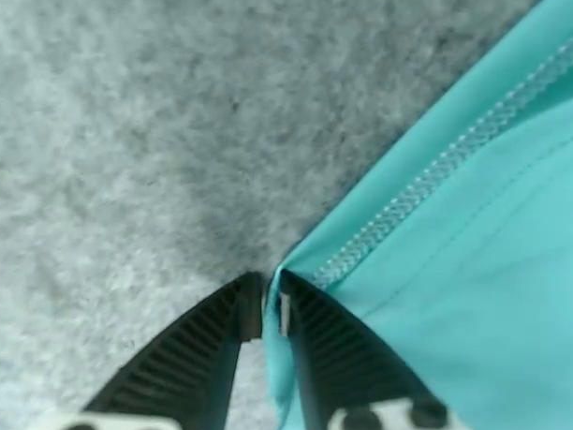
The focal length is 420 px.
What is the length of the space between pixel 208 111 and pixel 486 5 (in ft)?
0.183

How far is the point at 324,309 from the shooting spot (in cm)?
10.6

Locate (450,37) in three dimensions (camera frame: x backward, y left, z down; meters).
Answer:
(-0.081, -0.031, -0.034)

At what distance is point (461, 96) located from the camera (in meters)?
0.089

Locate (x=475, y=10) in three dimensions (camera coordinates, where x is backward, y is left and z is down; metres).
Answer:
(-0.079, -0.035, -0.038)

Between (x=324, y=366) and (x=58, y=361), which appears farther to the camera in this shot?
(x=58, y=361)

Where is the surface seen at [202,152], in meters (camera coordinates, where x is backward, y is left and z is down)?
(-0.090, 0.018, -0.013)

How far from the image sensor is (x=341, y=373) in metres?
0.089

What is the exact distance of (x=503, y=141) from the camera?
9.8cm

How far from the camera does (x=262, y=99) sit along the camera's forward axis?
3.34 inches

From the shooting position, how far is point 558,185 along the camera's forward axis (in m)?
0.105

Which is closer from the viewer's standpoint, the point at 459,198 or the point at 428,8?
the point at 428,8

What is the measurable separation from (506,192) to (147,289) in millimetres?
94

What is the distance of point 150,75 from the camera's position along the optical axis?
0.265 feet

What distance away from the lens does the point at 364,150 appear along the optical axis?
92 mm

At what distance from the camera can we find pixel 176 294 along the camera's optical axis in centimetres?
11.1

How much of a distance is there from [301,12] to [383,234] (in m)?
0.057

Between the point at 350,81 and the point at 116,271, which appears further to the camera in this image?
the point at 116,271

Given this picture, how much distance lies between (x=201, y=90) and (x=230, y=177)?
20 millimetres
